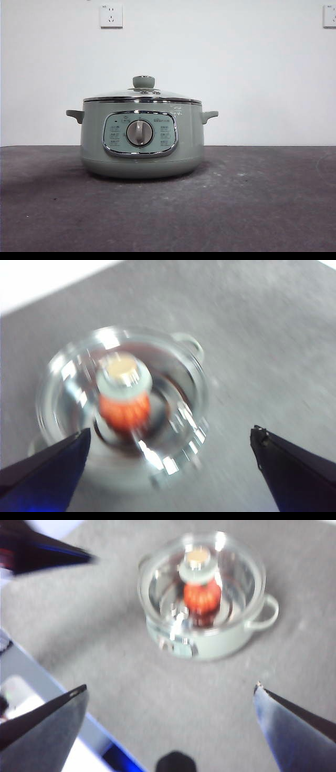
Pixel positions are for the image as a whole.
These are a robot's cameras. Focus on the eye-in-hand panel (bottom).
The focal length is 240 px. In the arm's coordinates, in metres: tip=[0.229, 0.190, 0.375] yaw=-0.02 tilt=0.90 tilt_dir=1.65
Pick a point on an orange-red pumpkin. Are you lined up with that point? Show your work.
Orange-red pumpkin: pixel (202, 597)
Going straight down, the gripper lands at: (193, 754)
Error right in the picture ≈ 0.032 m
Error up in the picture ≈ 0.274 m
Picture right, in the arm's axes = (cos(yaw), sin(yaw)) = (cos(-0.02), sin(-0.02)) = (1.000, -0.020)
Picture up, in the arm's axes = (-sin(yaw), cos(yaw)) = (0.020, 1.000)
Move = error right × picture right + error up × picture up = 0.032 × (1.000, -0.020) + 0.274 × (0.020, 1.000) = (0.037, 0.273) m
New position = tip + move = (0.229, 0.190) + (0.037, 0.273) = (0.266, 0.463) m
Length of the move = √(0.037² + 0.273²) = 0.275 m
Lined up (within 0.02 m)? 0.275 ≥ 0.02, so no
